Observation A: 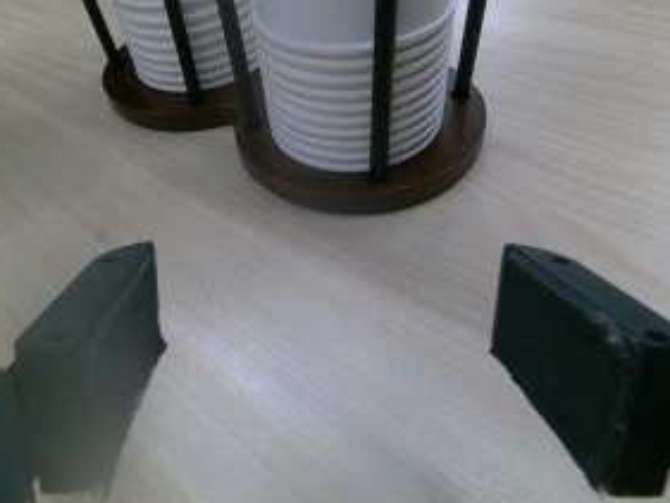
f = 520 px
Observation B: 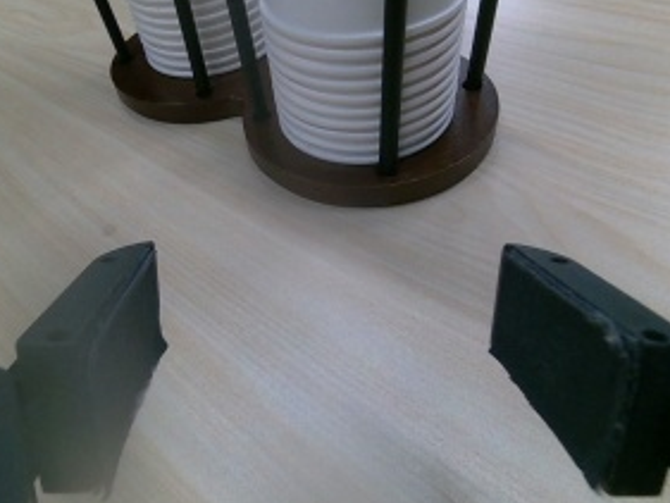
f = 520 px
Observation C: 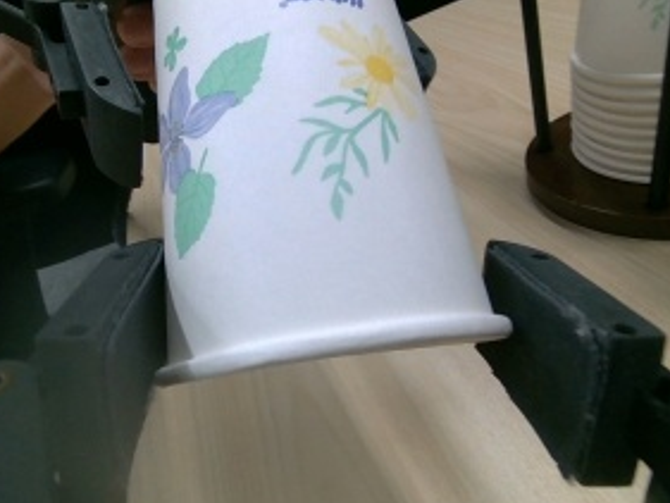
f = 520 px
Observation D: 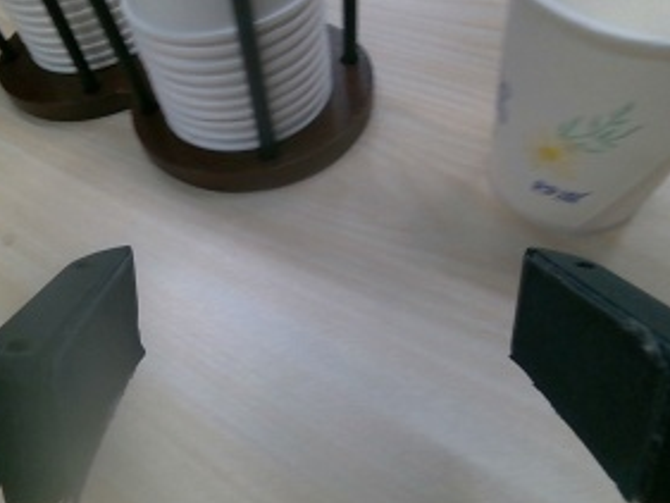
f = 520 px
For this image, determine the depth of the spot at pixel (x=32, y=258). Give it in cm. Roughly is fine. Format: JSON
{"answer_cm": 19}
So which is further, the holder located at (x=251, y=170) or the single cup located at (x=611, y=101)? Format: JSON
{"answer": "holder"}
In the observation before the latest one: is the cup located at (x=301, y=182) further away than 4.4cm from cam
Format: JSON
{"answer": true}
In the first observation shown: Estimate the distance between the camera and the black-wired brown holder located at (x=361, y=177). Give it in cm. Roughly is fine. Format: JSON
{"answer_cm": 20}
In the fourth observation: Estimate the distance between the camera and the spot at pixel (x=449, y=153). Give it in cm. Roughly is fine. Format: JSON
{"answer_cm": 21}
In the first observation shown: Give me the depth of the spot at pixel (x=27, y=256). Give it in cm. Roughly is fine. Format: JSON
{"answer_cm": 20}
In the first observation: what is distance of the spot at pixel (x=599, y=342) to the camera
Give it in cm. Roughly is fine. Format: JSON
{"answer_cm": 8}
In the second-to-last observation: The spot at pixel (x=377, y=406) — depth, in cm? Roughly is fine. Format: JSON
{"answer_cm": 19}
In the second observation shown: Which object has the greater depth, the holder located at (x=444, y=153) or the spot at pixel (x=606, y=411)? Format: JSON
{"answer": "holder located at (x=444, y=153)"}
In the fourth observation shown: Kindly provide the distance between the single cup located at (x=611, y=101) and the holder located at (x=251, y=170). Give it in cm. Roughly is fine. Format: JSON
{"answer_cm": 12}
